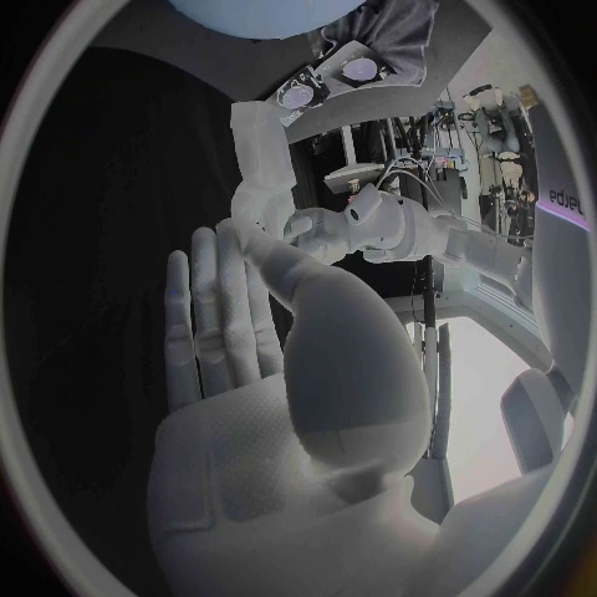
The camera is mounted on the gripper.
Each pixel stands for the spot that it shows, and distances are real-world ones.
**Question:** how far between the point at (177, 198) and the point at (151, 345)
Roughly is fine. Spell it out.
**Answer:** fifteen inches

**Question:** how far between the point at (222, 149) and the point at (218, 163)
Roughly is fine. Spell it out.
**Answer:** three inches

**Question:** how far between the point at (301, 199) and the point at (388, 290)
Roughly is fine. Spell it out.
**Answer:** seventy-nine inches

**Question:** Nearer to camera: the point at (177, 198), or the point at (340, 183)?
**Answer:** the point at (177, 198)

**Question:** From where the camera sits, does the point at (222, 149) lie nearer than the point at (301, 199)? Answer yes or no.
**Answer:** yes

